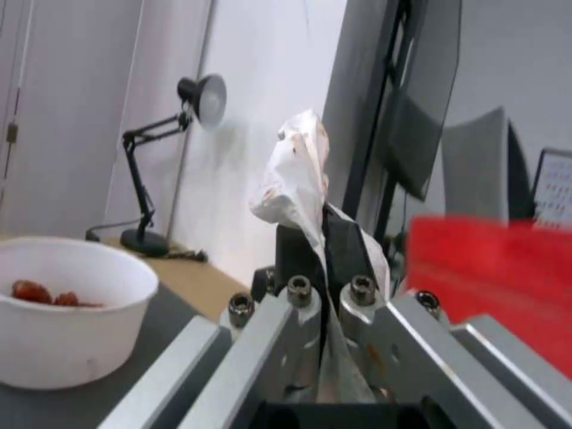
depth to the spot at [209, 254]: 1.026 m
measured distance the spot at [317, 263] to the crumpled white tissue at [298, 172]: 0.031 m
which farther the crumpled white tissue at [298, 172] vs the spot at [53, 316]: The spot at [53, 316]
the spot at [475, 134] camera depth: 1.448 m
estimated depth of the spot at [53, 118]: 1.005 m
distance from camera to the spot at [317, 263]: 0.112 m
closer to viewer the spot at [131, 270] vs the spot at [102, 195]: The spot at [131, 270]
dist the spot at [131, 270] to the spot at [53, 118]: 0.773 m
